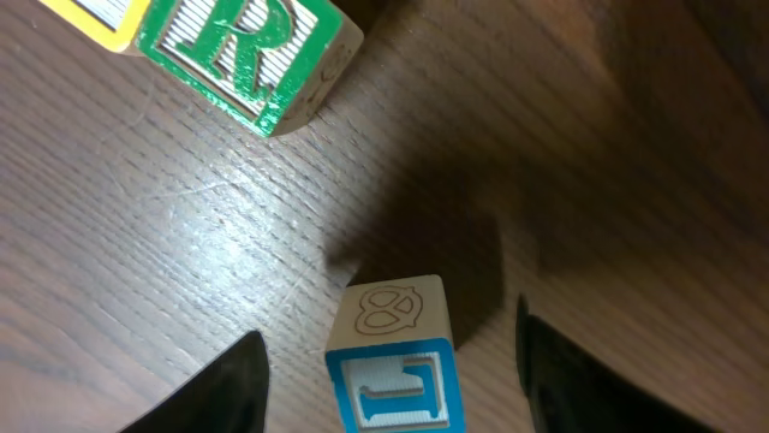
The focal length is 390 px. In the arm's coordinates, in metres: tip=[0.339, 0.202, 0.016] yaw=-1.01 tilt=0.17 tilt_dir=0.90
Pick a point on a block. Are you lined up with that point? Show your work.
Block: at (391, 366)
Going straight down, the gripper lands at: (379, 358)
Gap right in the picture ≈ 0.003 m
Gap up in the picture ≈ 0.001 m
Picture right, in the arm's axes = (cos(yaw), sin(yaw)) = (cos(-1.01), sin(-1.01)) = (0.532, -0.847)
Picture up, in the arm's axes = (-sin(yaw), cos(yaw)) = (0.847, 0.532)
Move = gap right × picture right + gap up × picture up = 0.003 × (0.532, -0.847) + 0.001 × (0.847, 0.532) = (0.002, -0.002) m
New position = tip + move = (0.339, 0.202) + (0.002, -0.002) = (0.341, 0.200) m
Length of the move = √(0.002² + (-0.002)²) = 0.003 m
Lined up (within 0.02 m)? 0.003 < 0.02, so yes
